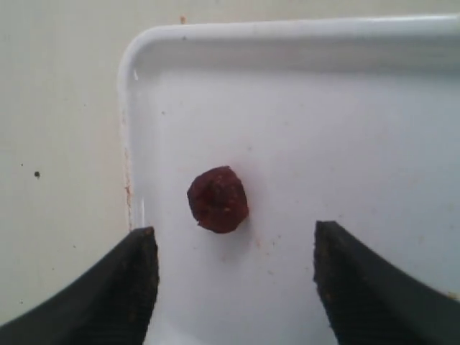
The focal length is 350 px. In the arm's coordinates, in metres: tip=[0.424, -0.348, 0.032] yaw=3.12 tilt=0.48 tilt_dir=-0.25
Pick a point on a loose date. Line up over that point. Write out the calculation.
Loose date: at (218, 199)
Spot straight below the gripper: (280, 202)
Gap right in the image ≈ -0.023 m
Gap up in the image ≈ 0.004 m
Image right, in the arm's axes = (cos(yaw), sin(yaw)) = (cos(3.12), sin(3.12)) = (-1.000, 0.022)
Image up, in the arm's axes = (-sin(yaw), cos(yaw)) = (-0.022, -1.000)
Move = gap right · image right + gap up · image up = -0.023 · (-1.000, 0.022) + 0.004 · (-0.022, -1.000) = (0.023, -0.005) m
Target = tip + move = (0.424, -0.348) + (0.023, -0.005) = (0.447, -0.353) m
Distance to move = √(0.023² + (-0.005)²) = 0.024 m
Lined up already (within 0.02 m)? 0.024 ≥ 0.02, so no
